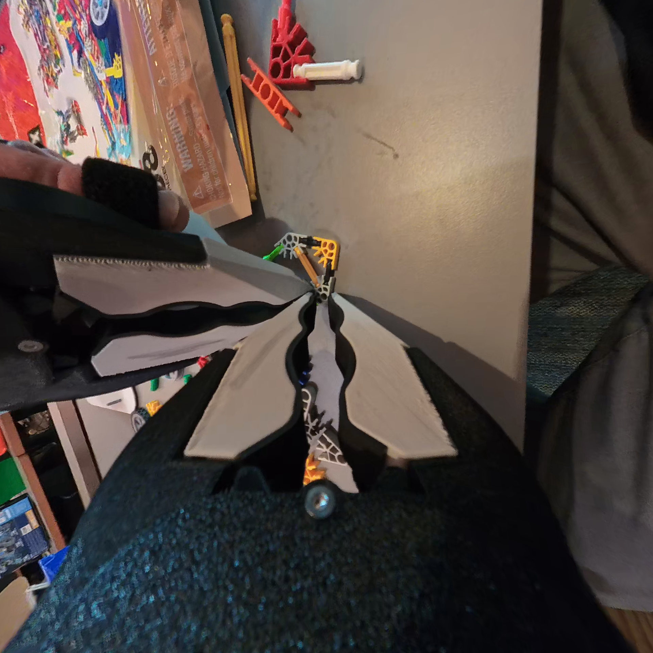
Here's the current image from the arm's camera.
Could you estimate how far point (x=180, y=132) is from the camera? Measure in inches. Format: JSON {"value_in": 6.2}
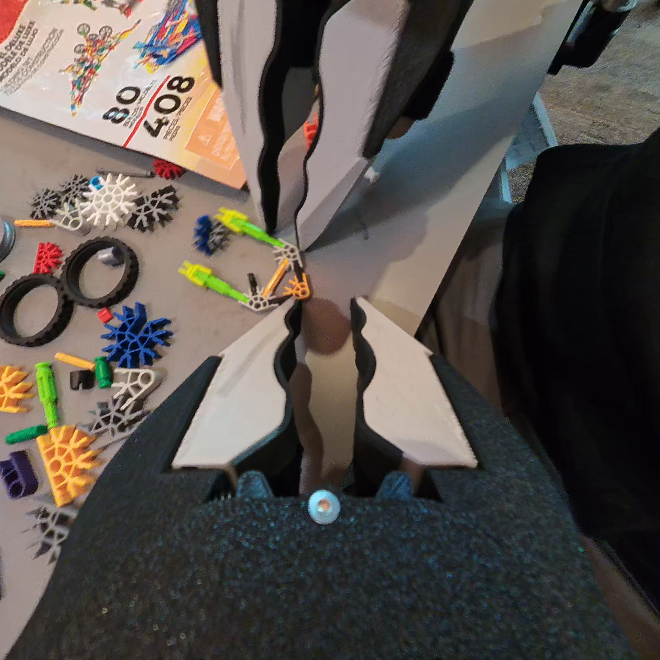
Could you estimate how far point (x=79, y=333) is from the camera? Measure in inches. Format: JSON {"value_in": 6.4}
